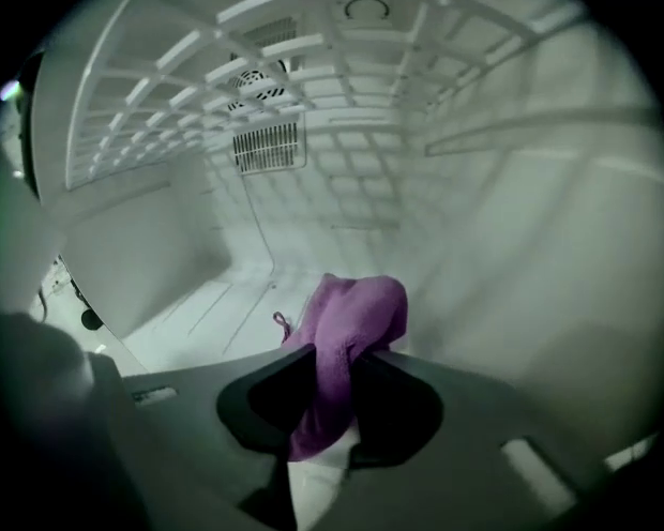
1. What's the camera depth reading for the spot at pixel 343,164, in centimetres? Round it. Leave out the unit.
16
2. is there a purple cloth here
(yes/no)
Yes.
